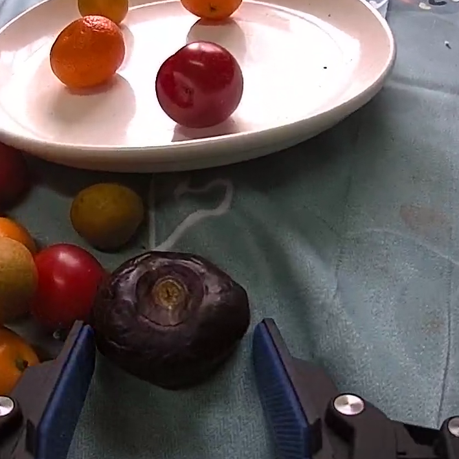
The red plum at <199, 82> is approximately 39 millimeters in width.
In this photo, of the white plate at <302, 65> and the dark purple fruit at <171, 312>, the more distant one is the white plate.
